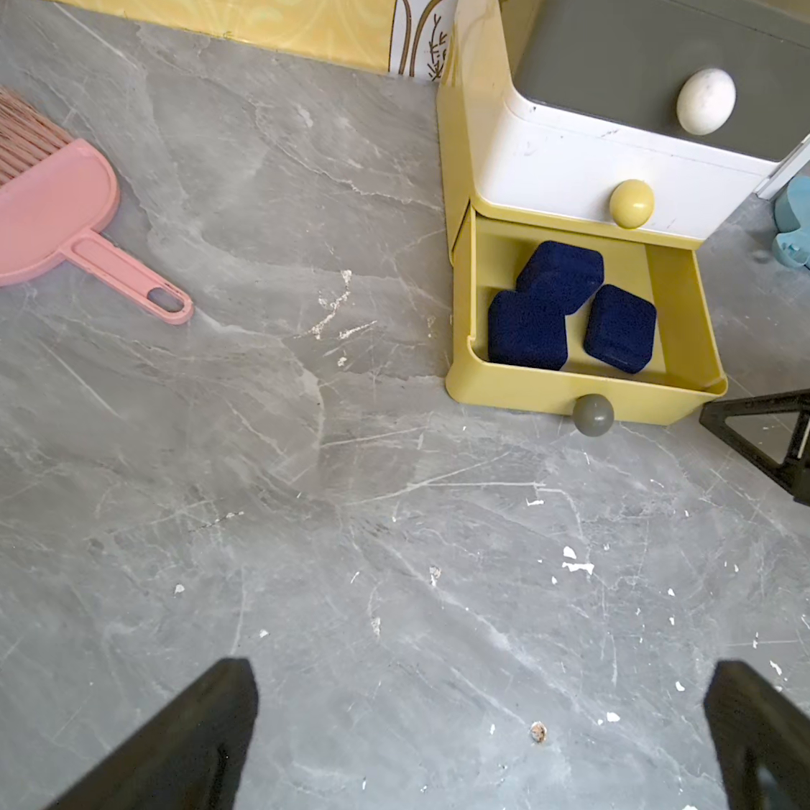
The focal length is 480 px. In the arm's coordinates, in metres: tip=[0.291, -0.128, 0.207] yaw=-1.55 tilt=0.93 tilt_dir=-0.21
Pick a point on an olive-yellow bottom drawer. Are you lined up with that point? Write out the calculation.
Olive-yellow bottom drawer: at (526, 392)
Going straight down, the gripper lands at: (367, 661)
Error right in the image ≈ 0.093 m
Error up in the image ≈ 0.161 m
Image right, in the arm's axes = (cos(yaw), sin(yaw)) = (cos(-1.55), sin(-1.55)) = (0.021, -1.000)
Image up, in the arm's axes = (-sin(yaw), cos(yaw)) = (1.000, 0.021)
Move = error right × image right + error up × image up = 0.093 × (0.021, -1.000) + 0.161 × (1.000, 0.021) = (0.163, -0.090) m
New position = tip + move = (0.291, -0.128) + (0.163, -0.090) = (0.454, -0.218) m
Length of the move = √(0.163² + (-0.090)²) = 0.186 m
Lined up (within 0.02 m)? 0.186 ≥ 0.02, so no
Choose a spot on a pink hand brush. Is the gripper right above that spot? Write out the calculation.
Pink hand brush: at (3, 213)
Going straight down, the gripper lands at: (367, 661)
Error right in the image ≈ -0.249 m
Error up in the image ≈ 0.241 m
Image right, in the arm's axes = (cos(yaw), sin(yaw)) = (cos(-1.55), sin(-1.55)) = (0.021, -1.000)
Image up, in the arm's axes = (-sin(yaw), cos(yaw)) = (1.000, 0.021)
Move = error right × image right + error up × image up = -0.249 × (0.021, -1.000) + 0.241 × (1.000, 0.021) = (0.236, 0.254) m
New position = tip + move = (0.291, -0.128) + (0.236, 0.254) = (0.527, 0.126) m
Length of the move = √(0.236² + 0.254²) = 0.347 m
Lined up (within 0.02 m)? 0.347 ≥ 0.02, so no
